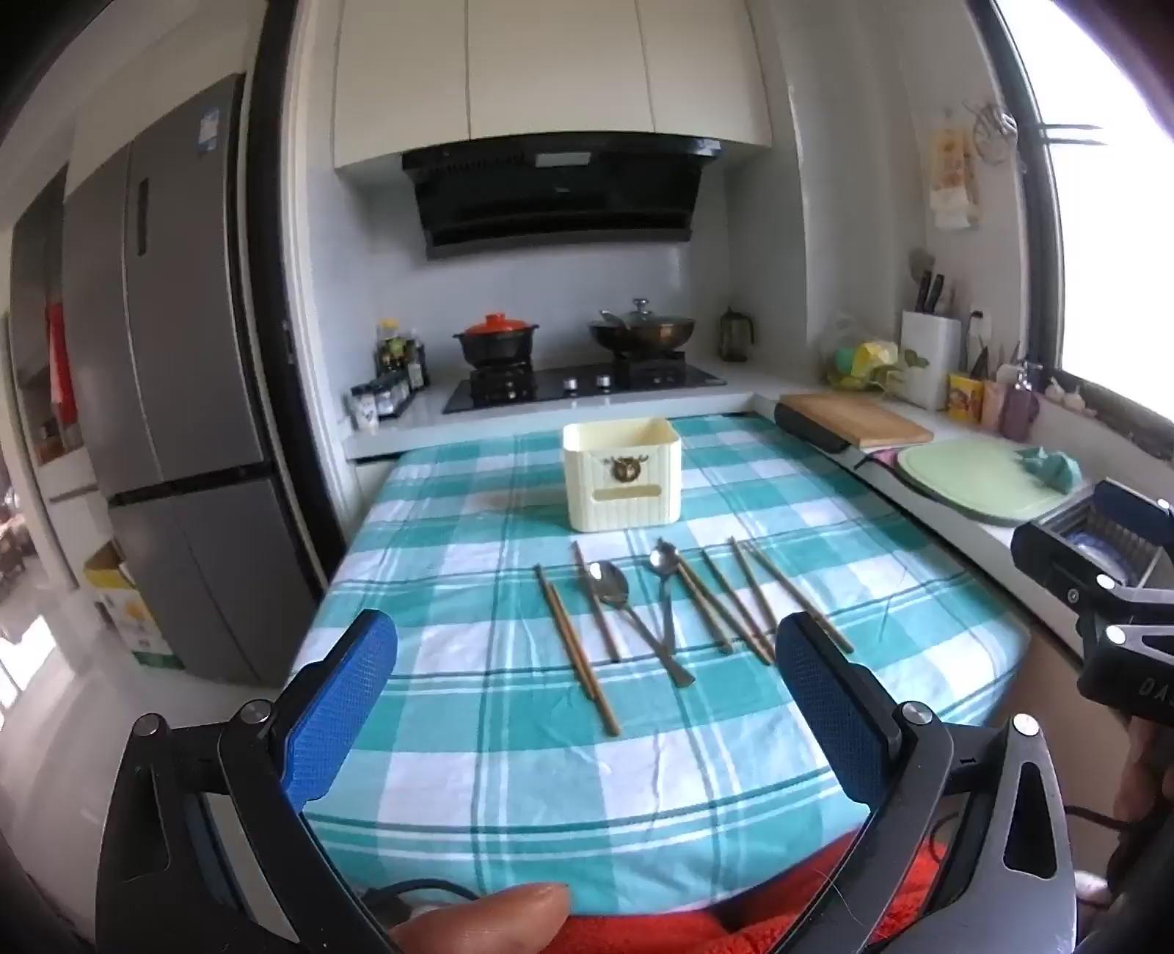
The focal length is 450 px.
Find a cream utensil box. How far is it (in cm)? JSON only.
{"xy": [621, 468], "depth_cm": 61.0}
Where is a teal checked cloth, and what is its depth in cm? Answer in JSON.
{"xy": [483, 773], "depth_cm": 30.8}
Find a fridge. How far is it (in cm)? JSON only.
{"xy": [210, 538], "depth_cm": 95.7}
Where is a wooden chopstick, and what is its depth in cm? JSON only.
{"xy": [585, 577], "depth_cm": 55.4}
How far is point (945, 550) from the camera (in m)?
0.501
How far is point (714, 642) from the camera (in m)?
0.432
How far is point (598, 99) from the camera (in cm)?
89.5
